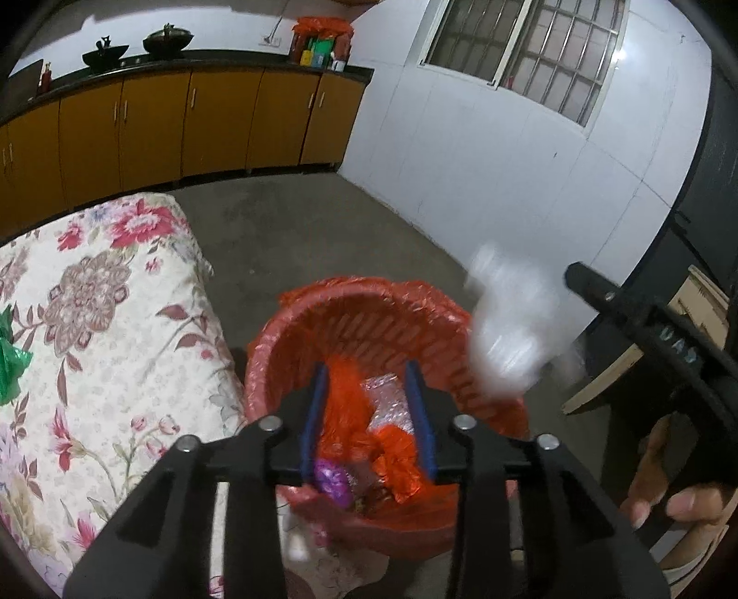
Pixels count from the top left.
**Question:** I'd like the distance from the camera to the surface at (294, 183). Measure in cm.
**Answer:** The surface at (294, 183) sits about 171.5 centimetres away.

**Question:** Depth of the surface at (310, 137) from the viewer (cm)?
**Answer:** 166.6 centimetres, roughly.

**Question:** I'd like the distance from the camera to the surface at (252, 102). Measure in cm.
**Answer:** 123.6 centimetres from the camera.

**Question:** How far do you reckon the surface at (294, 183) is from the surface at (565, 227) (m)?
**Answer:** I get 1.606 metres.

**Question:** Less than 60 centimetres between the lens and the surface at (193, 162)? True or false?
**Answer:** False

